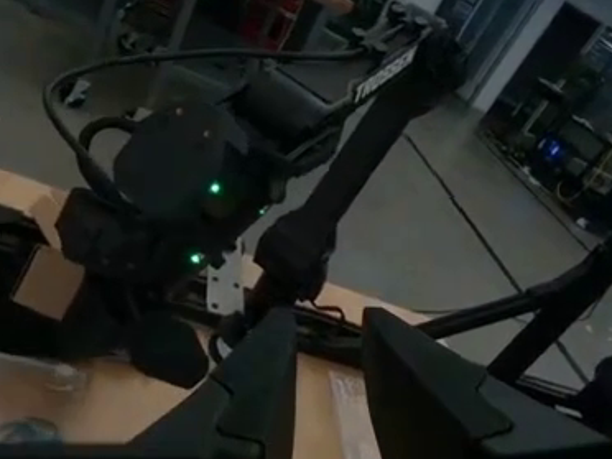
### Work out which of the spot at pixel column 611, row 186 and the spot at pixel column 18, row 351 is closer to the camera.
the spot at pixel column 18, row 351

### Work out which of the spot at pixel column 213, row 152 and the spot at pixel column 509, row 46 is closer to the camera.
the spot at pixel column 213, row 152

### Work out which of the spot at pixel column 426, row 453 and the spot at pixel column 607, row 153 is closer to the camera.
the spot at pixel column 426, row 453

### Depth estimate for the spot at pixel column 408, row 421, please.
approximately 7.9 centimeters

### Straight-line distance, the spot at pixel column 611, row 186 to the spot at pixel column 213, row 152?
approximately 593.2 centimeters

